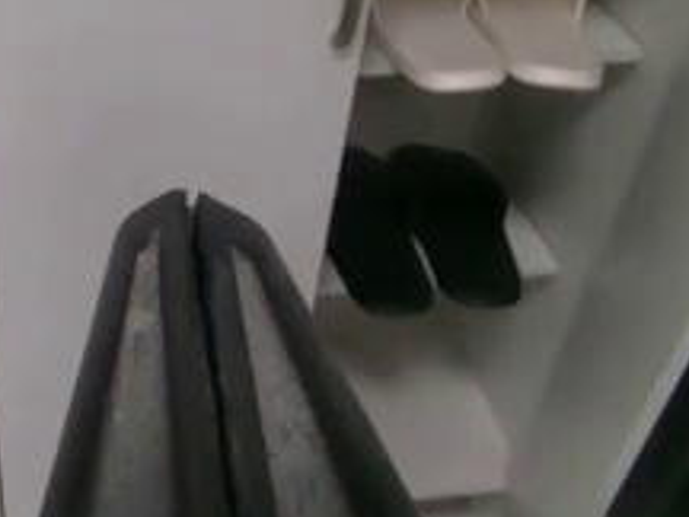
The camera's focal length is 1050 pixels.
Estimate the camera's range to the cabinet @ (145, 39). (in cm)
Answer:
Approximately 63.1 cm.
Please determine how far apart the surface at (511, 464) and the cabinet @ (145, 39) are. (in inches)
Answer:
Straight line: 25.6 in.
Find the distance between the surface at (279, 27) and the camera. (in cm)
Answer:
Estimated at 65.9 cm.
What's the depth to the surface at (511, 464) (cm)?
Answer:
Somewhere near 110.6 cm.
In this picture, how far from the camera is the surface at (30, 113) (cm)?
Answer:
It's about 63.3 cm away.
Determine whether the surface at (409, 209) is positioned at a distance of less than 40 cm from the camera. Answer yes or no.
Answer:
No.
